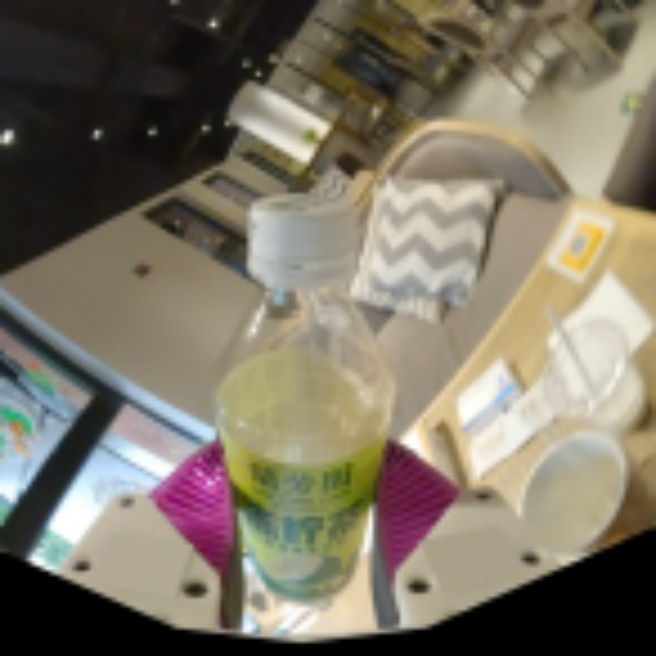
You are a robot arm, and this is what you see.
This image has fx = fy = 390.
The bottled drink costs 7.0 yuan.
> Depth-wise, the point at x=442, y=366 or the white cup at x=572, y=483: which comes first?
The white cup at x=572, y=483
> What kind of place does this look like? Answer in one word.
Cafe
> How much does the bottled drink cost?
7.0 yuan
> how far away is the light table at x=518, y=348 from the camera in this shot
51.2 centimetres
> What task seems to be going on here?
Holding a drink bottle
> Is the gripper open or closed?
The gripper is closed around a bottle.
